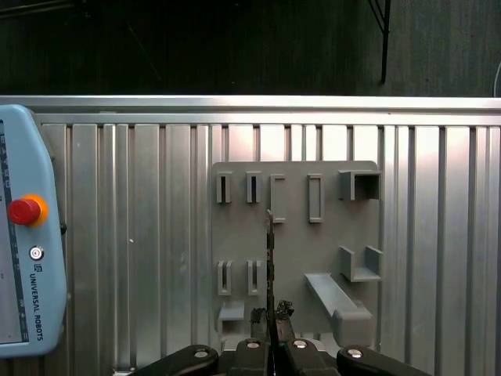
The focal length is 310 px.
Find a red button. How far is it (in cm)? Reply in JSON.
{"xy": [24, 211], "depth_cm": 33.4}
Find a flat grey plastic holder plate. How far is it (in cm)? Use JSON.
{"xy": [293, 250], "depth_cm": 38.7}
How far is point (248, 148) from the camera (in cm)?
39.1
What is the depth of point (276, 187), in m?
0.377
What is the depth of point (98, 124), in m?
0.390
